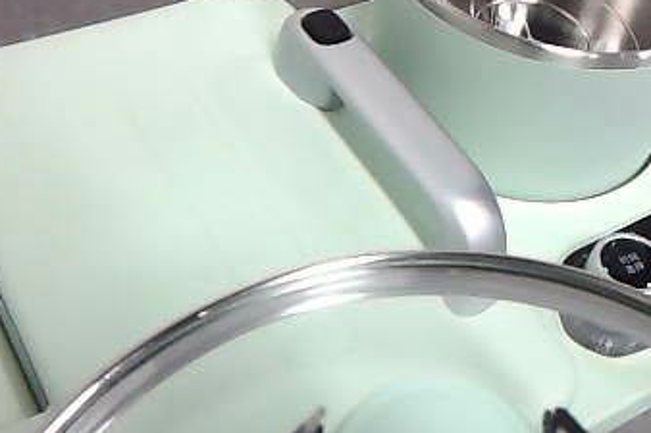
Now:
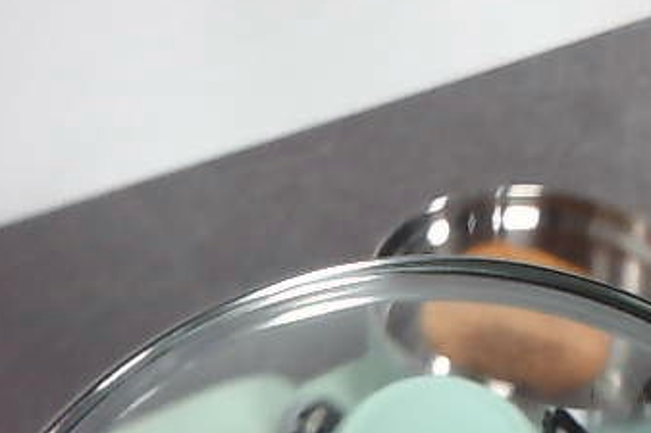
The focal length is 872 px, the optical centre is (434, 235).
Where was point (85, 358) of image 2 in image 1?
out of view
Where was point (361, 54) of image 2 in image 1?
out of view
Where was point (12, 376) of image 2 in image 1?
out of view
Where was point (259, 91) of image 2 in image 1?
out of view
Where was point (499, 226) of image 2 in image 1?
out of view
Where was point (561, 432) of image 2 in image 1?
on the gripper
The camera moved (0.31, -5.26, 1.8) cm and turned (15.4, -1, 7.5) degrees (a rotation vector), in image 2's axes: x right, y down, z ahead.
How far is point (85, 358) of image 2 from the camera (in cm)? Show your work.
Same point in image 1: out of view, so can't triangulate
Depth ≈ 53.7 cm
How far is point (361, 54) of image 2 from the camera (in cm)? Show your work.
Same point in image 1: out of view, so can't triangulate
Depth ≈ 79.2 cm
